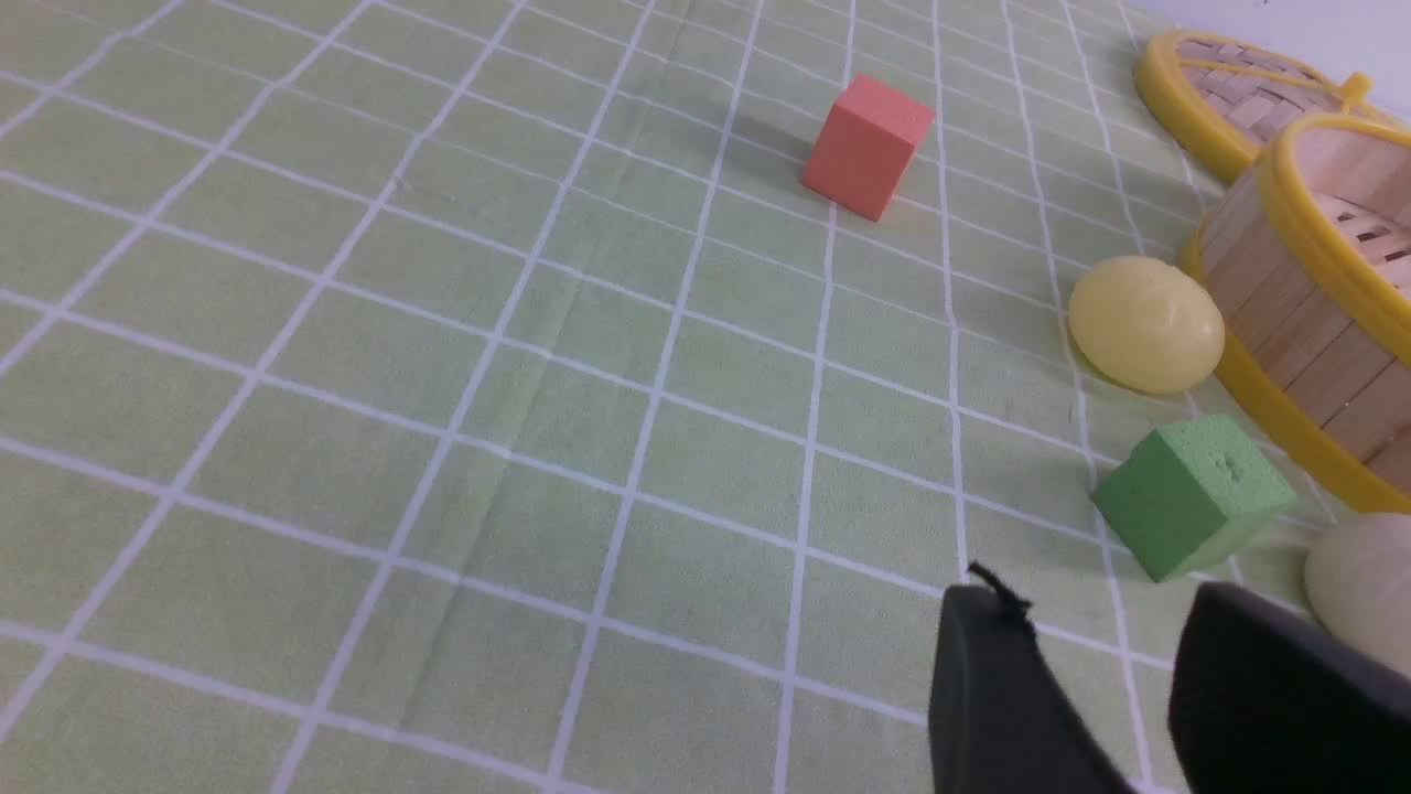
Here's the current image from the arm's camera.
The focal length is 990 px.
<question>Give me the range from the camera to the green cube at (1197, 489). (Unit: meters)</question>
<answer>approximately 0.297 m</answer>
<question>For my lab report, what is the width of the green cube at (1197, 489)? (Unit: meters)</question>
<answer>approximately 0.050 m</answer>
